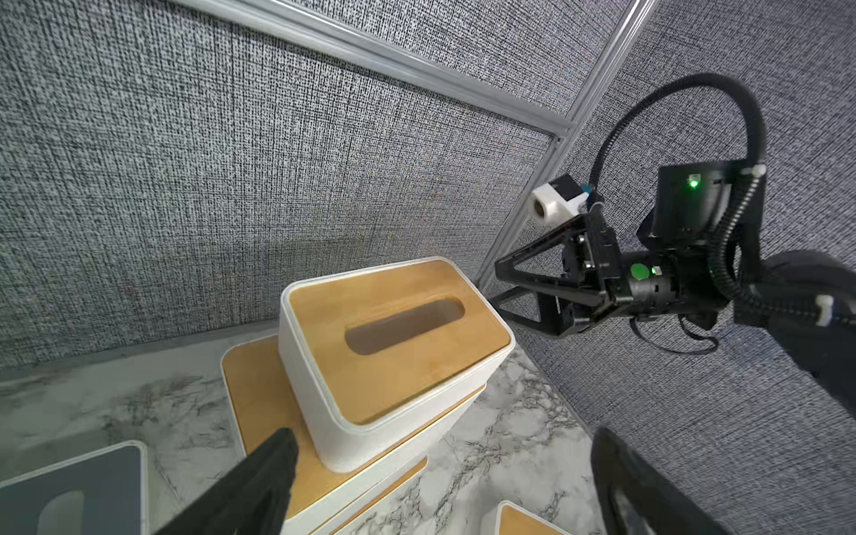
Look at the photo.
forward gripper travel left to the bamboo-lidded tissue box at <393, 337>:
4.8 inches.
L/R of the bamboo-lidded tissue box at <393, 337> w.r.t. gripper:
Left.
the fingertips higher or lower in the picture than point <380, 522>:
Higher.
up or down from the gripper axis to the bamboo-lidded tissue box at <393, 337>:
Down.
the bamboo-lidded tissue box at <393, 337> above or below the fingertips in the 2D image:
Above.
